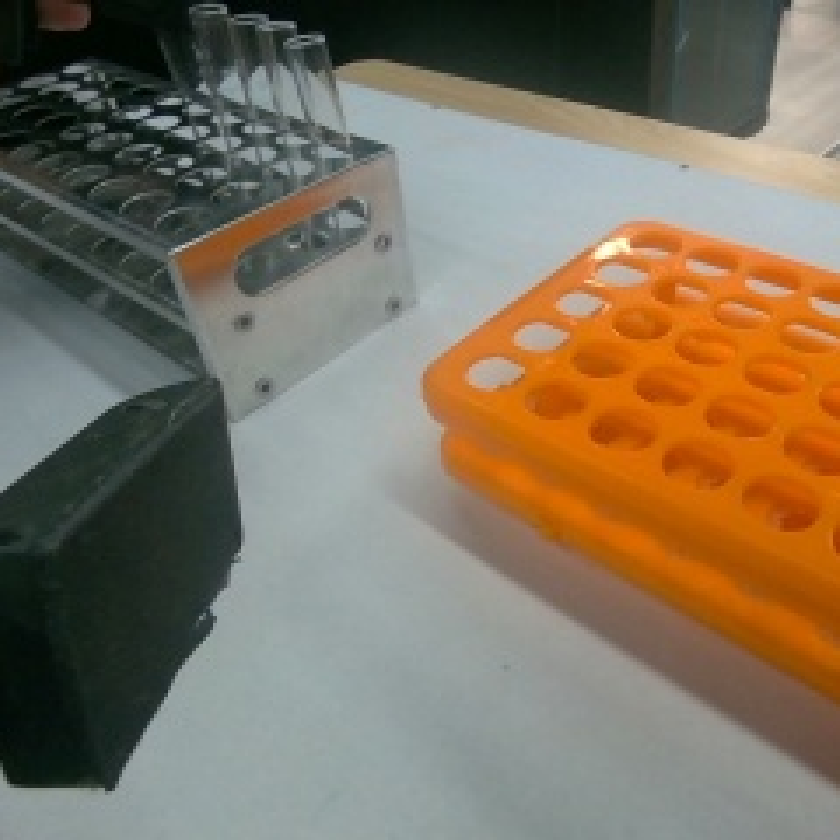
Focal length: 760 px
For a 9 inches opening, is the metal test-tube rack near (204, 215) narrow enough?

yes

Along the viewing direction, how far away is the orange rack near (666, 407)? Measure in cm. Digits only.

20.8

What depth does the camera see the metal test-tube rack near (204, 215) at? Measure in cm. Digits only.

26.1

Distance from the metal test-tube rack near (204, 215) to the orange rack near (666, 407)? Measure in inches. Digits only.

6.7

